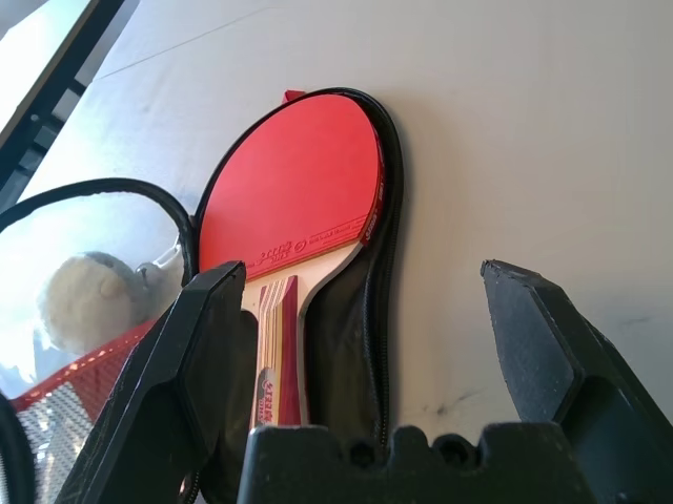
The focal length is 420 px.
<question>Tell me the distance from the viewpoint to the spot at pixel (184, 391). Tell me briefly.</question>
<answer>Around 7.7 cm.</answer>
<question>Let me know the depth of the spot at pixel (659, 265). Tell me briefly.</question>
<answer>Looks like 14.5 cm.</answer>
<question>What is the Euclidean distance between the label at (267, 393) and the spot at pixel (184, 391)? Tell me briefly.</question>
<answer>roughly 12.1 cm</answer>
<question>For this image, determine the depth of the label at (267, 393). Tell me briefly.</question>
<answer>19.2 cm or so.</answer>
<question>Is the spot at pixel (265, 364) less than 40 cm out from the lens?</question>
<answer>yes</answer>
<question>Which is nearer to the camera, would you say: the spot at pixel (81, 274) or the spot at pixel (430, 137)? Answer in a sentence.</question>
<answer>It looks like the spot at pixel (430, 137) is nearer.</answer>
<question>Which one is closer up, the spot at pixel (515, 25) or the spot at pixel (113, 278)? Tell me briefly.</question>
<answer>The spot at pixel (515, 25), it seems.</answer>
